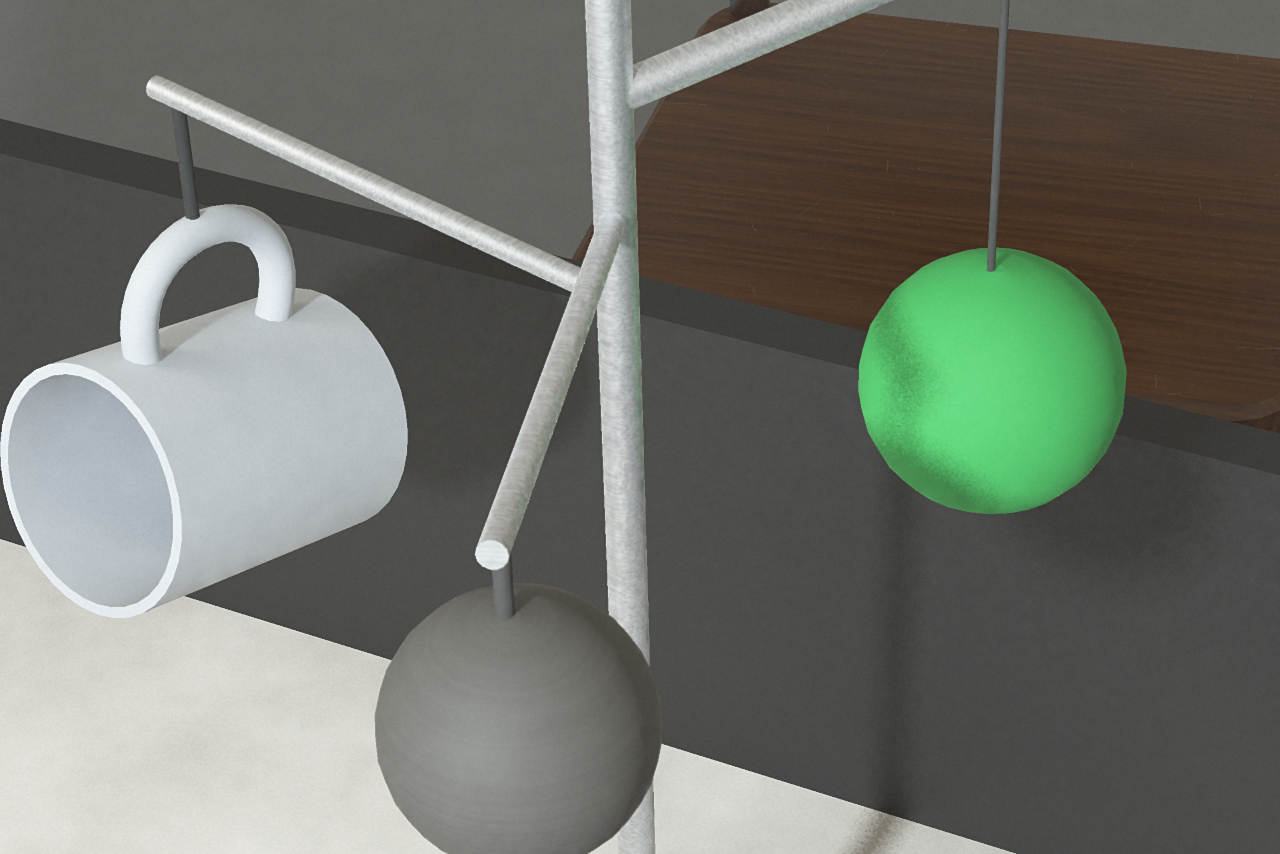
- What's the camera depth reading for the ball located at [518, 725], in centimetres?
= 55.0
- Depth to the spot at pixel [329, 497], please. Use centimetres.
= 81.3
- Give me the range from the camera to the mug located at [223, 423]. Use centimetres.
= 78.1
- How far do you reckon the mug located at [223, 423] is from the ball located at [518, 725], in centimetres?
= 25.2
